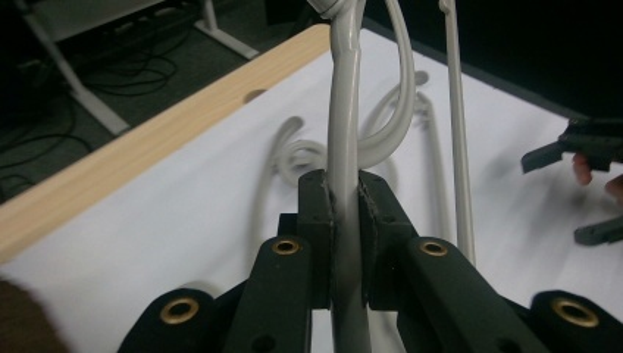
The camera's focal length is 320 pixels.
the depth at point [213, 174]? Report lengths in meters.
0.387 meters
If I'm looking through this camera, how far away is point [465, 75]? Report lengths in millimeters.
514 millimeters
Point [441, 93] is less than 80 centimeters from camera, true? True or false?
true
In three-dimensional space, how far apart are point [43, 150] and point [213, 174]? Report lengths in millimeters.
1317 millimeters
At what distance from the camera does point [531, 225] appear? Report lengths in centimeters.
35.5 centimeters
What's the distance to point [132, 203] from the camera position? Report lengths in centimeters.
36.0 centimeters
